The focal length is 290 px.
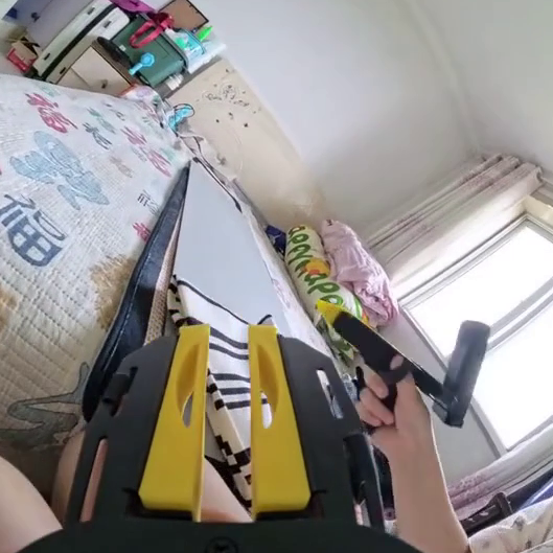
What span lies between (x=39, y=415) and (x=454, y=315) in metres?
2.757

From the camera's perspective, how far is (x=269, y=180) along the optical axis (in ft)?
8.606

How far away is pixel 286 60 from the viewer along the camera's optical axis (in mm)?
2192

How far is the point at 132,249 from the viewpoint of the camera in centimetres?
38.8

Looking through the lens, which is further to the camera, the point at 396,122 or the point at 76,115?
the point at 396,122

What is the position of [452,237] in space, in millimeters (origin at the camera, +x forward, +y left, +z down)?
(2376, -1549, -376)

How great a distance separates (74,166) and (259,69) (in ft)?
7.879

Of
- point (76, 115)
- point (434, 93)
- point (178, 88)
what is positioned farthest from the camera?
point (434, 93)

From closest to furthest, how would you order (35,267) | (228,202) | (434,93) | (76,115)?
(35,267)
(76,115)
(228,202)
(434,93)

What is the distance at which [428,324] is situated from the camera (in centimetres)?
241.9

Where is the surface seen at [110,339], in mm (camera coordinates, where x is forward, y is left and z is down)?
(242, 156, 56)

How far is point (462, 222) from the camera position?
92.21 inches

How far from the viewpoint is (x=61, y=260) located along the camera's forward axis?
243mm

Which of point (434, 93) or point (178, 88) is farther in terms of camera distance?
point (434, 93)

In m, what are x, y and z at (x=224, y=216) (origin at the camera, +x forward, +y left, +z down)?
(1.177, 0.207, -0.246)

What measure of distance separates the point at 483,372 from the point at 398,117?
2.373 m

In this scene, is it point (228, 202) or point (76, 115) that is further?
point (228, 202)

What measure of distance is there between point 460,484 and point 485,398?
0.911 meters

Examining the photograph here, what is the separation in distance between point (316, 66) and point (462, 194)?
5.744 feet

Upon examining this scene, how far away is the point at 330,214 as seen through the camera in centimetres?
298.0

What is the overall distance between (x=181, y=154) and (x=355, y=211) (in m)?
2.108

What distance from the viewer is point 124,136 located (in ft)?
2.406

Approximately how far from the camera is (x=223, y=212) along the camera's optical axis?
3.964 feet
